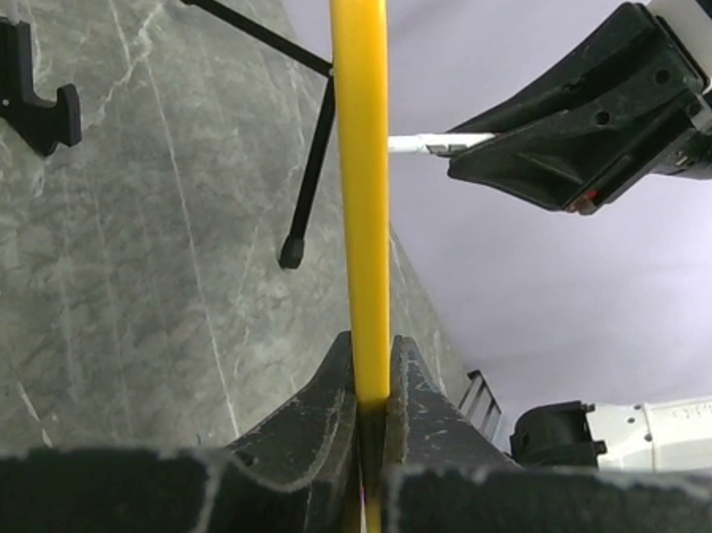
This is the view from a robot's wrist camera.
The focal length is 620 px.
Between the spot at (595,274) and the spot at (263,220), the lens is nearest to the spot at (263,220).
The spot at (315,171) sits deeper in the scene than the spot at (193,432), by 15.6 centimeters.
Of the two, the spot at (570,328) and the spot at (65,60), the farther is the spot at (570,328).
From the look of it, the spot at (513,269) is 82.3 centimeters from the camera.
Taking depth into account, the spot at (263,220) and the spot at (193,432) are 22.1 centimeters apart.
The actual distance between the spot at (595,274) and the spot at (513,269) is close to 10.7 centimeters.
